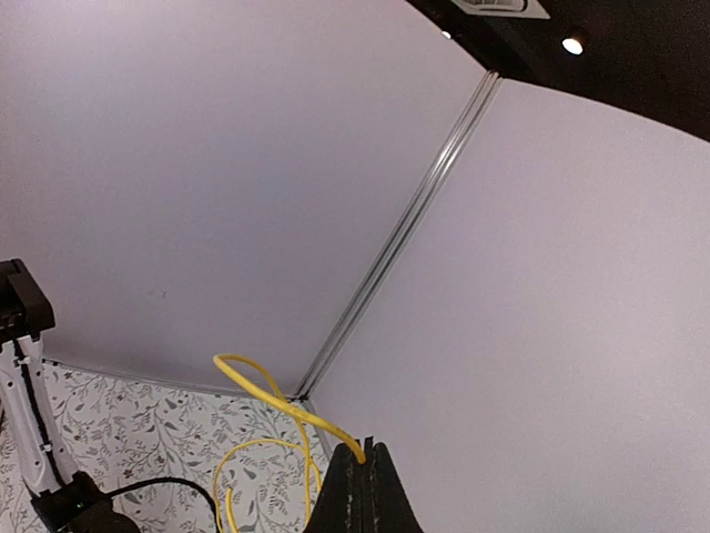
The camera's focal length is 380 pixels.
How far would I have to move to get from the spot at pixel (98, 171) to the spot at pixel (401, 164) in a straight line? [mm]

about 601mm

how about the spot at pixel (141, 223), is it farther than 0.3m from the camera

yep

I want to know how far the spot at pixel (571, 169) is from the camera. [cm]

about 56.9cm

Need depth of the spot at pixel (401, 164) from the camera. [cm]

about 78.7cm

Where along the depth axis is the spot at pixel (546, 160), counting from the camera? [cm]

about 61.5cm

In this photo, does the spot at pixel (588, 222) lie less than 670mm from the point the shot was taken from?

yep

